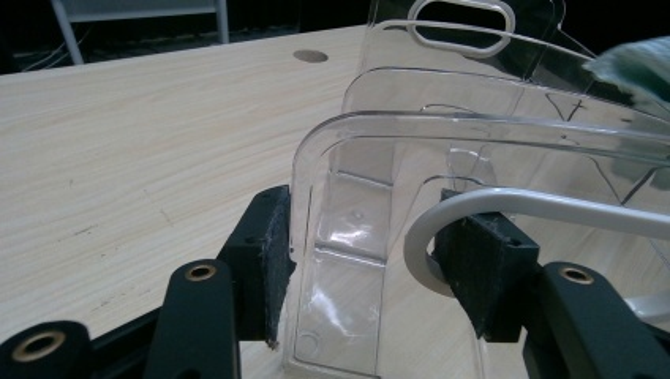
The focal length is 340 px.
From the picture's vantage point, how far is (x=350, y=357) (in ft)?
0.58

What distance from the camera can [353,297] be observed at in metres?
0.20

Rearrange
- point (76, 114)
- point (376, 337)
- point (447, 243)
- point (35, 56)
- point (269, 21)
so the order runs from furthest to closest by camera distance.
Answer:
point (269, 21)
point (35, 56)
point (76, 114)
point (376, 337)
point (447, 243)

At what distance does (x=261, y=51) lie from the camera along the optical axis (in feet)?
1.56

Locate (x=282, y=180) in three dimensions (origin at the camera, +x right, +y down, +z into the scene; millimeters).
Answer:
(-42, -7, 274)

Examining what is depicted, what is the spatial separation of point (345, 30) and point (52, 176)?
19.17 inches

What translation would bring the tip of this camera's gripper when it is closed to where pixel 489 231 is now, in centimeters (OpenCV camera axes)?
(2.4, 0.2, -3.8)

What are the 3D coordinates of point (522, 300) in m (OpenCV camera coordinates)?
(0.040, 0.023, 0.072)

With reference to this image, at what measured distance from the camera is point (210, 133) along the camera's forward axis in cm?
31.1

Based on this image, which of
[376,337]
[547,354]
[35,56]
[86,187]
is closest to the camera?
[547,354]

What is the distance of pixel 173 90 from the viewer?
0.36 meters

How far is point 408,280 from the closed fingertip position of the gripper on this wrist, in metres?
0.12

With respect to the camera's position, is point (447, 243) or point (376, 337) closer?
point (447, 243)

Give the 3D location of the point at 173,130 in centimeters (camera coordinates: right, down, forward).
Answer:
(-14.6, -5.4, 30.8)

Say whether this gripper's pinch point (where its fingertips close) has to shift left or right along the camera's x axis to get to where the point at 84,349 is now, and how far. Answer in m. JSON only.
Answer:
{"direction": "left", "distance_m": 0.049}

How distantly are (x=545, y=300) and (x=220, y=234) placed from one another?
0.20 m

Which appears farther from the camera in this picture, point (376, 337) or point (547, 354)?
point (376, 337)

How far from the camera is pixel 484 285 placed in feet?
0.25

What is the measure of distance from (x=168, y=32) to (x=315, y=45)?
1.91 m

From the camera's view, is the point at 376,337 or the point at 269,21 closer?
the point at 376,337

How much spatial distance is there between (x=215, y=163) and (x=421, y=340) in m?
0.20

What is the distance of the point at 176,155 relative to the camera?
0.28 meters

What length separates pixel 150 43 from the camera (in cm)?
197.8

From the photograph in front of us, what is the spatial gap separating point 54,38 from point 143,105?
1917 mm

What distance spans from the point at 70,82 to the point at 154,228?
241mm

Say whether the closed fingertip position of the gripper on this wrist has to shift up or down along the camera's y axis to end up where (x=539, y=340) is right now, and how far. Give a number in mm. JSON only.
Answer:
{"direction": "down", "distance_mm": 22}

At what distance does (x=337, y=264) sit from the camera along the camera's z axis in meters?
0.22
